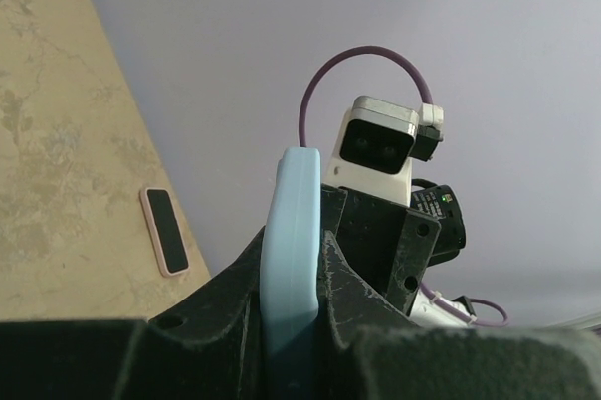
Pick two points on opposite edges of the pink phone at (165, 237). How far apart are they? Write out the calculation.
Physical span ≈ 14.9 cm
Opposite edges: (153, 188), (175, 273)
Span in pixels = √((175 - 153)² + (273 - 188)²) = 88 px
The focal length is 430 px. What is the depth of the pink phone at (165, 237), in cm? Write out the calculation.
Depth = focal length × physical span / span in pixels = 430 × 14.9 / 88 = 72.8 cm
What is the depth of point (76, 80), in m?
0.651
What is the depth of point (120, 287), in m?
0.584
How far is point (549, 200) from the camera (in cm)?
77.6
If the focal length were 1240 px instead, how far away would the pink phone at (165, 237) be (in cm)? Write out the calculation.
Depth = focal length × physical span / span in pixels = 1240 × 14.9 / 88 = 210.0 cm
